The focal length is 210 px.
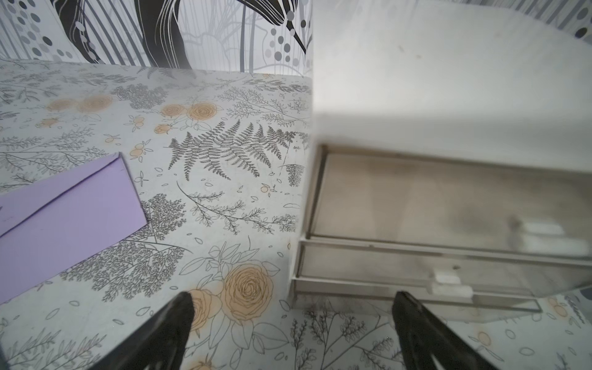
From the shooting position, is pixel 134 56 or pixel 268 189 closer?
pixel 268 189

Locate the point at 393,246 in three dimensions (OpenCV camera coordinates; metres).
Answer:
(0.040, 0.023, 0.082)

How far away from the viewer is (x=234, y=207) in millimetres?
204

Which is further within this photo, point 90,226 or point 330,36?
point 90,226

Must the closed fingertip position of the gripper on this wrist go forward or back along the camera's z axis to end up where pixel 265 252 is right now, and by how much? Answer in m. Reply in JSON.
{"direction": "forward", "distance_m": 0.085}

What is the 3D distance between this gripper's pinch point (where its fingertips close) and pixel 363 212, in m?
0.055

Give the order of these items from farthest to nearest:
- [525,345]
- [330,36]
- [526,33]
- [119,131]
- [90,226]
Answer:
[119,131] → [90,226] → [525,345] → [526,33] → [330,36]

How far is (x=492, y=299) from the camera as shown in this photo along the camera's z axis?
12.1 cm

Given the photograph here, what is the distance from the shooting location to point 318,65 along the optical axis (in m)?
0.073

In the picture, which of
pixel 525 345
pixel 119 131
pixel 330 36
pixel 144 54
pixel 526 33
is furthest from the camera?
pixel 144 54

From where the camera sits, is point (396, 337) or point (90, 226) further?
point (90, 226)

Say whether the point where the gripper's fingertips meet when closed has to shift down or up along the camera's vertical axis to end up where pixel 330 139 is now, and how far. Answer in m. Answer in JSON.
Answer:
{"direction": "up", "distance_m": 0.061}

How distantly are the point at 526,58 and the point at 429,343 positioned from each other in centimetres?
12.6

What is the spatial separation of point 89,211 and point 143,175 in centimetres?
5.2

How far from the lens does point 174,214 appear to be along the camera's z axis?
0.196 meters

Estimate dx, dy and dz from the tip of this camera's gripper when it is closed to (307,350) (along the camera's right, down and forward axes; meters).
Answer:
(0.009, 0.055, 0.046)

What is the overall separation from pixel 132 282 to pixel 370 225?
18.2 cm

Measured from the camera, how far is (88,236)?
17.7 cm

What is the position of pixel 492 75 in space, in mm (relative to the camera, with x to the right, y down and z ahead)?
(79, -40, 82)

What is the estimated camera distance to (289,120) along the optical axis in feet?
0.977

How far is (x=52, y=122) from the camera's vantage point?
259mm

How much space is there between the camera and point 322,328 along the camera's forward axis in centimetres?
15.0

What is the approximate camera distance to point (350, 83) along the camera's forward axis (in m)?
0.066

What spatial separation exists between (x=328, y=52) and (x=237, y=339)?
168mm

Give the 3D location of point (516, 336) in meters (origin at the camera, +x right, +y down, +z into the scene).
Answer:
(0.168, 0.106, 0.155)

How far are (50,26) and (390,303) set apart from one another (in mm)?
610

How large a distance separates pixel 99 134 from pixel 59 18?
265 mm
